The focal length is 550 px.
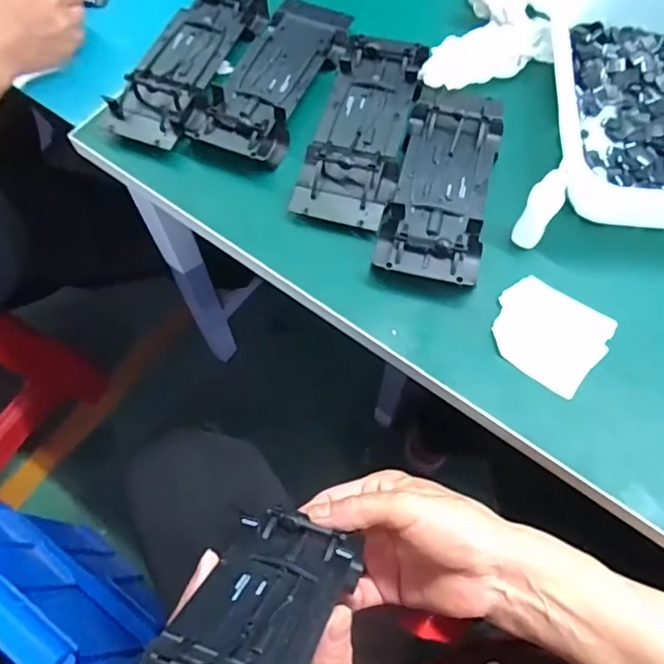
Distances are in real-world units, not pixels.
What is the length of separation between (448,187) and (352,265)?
0.096 meters

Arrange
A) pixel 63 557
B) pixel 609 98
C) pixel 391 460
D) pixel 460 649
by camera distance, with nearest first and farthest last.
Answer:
pixel 460 649 < pixel 609 98 < pixel 63 557 < pixel 391 460

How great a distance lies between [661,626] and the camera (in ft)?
1.086

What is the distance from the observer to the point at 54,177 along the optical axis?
2.257ft

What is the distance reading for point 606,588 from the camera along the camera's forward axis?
33.7cm

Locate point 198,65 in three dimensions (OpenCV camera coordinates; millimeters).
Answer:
(-118, -236, 483)

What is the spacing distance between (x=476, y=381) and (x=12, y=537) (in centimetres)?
67.1

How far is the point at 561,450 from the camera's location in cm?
36.5

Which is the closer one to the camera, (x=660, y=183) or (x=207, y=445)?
(x=660, y=183)

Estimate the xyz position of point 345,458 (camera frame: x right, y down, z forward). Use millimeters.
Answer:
(27, 258, 1122)

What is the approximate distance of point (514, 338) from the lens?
1.280ft

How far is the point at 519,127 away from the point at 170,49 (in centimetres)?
31.5

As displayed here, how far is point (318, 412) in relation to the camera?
3.747ft

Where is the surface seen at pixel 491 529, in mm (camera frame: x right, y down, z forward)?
(97, 121, 334)

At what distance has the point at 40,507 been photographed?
105.2 cm

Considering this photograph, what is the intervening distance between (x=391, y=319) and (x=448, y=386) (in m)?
0.065

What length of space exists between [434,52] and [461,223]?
0.603ft

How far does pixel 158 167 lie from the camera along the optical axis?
465 mm

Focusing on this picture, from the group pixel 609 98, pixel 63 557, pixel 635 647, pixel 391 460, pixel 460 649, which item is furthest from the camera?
pixel 391 460

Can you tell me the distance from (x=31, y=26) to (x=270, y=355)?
77.0 centimetres

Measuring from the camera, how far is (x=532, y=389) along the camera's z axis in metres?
0.380

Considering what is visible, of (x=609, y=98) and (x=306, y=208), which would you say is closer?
(x=306, y=208)

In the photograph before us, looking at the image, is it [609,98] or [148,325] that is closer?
[609,98]
